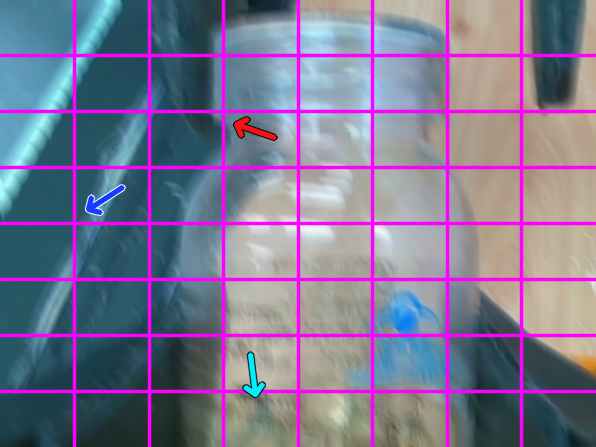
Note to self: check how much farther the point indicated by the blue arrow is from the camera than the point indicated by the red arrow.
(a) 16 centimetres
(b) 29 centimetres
b

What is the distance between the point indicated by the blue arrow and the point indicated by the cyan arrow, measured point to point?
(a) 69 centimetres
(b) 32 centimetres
b

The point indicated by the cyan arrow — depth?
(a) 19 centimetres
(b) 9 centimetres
b

